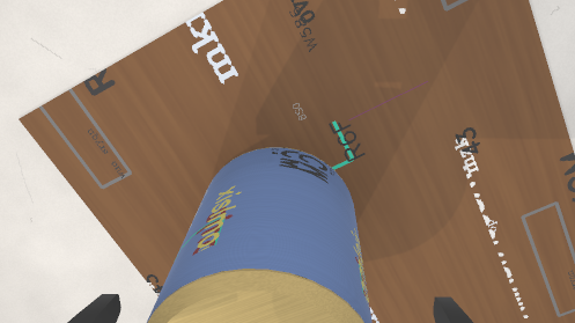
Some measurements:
The point at (196, 21): still ahead of the fingertips after they advance 0.07 m in the direction they face? Write 1 for yes and 0 for no. 1
left or right to line up w/ the point at (196, 21)? Reply in plain English. To grasp the point at (196, 21), the jaws have to slide left.
How far must the fingertips go to be at the can? Reply in plain English. The gap between the jaw tips and the can is about 0.010 m.
